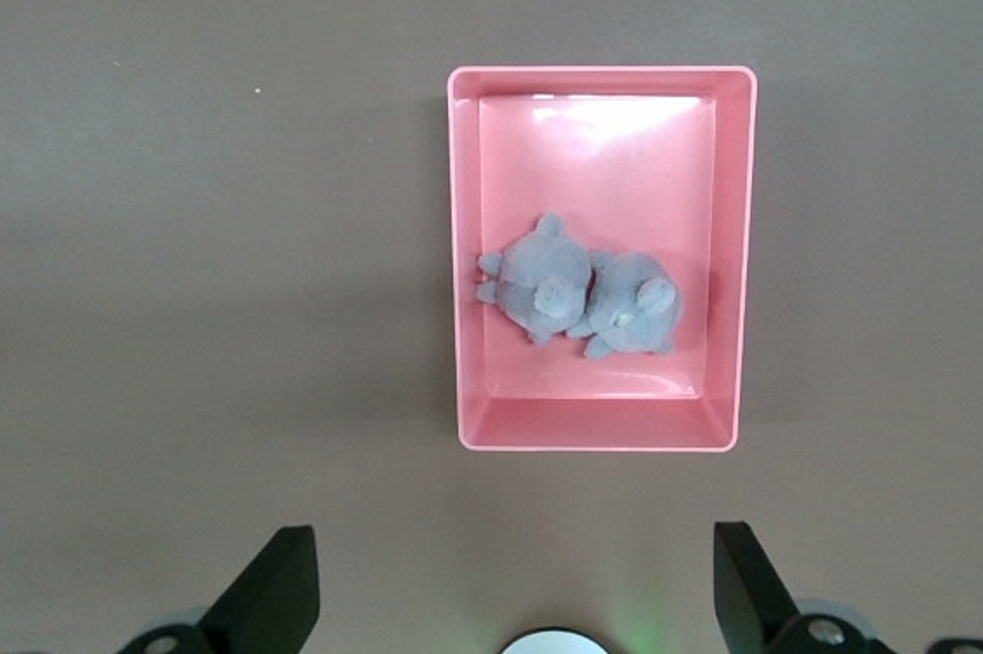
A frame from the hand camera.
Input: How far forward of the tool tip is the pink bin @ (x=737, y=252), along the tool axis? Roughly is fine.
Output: roughly 411 mm
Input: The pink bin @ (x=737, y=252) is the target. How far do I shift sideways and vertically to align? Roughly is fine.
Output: 165 mm to the right / 45 mm up
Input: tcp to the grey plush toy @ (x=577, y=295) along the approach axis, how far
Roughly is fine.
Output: roughly 427 mm
